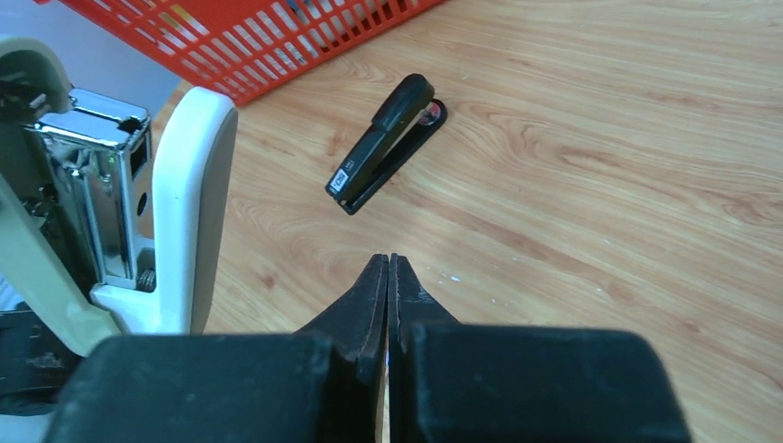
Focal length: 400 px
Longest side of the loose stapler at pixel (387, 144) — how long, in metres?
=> approximately 0.142 m
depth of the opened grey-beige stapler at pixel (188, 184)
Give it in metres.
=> approximately 0.078 m
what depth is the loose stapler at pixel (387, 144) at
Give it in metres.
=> approximately 0.382 m
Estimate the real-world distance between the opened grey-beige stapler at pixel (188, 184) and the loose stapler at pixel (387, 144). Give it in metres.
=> approximately 0.313 m
